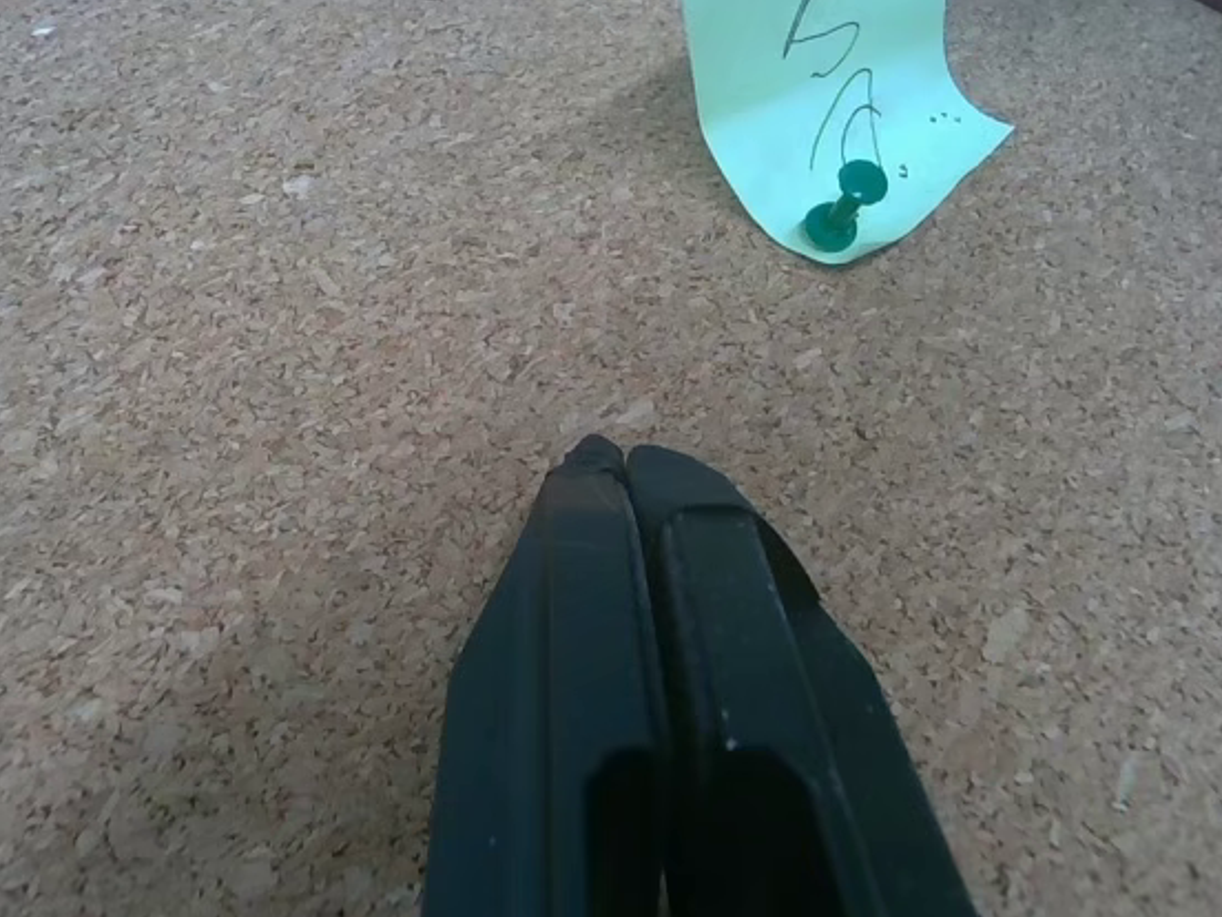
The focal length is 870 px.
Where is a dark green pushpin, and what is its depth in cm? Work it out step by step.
Pixel: (831, 224)
Edge pixels: (816, 247), (876, 164)
Apparent size = sqrt((876 - 816)^2 + (247 - 164)^2) = 102 px
Actual size: about 1.4 cm
Distance from the camera = focal length * actual size / apparent size = 870 * 1.4 / 102 = 11.9 cm
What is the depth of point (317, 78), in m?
0.140
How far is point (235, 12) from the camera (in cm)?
14.9
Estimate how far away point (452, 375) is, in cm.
11.2
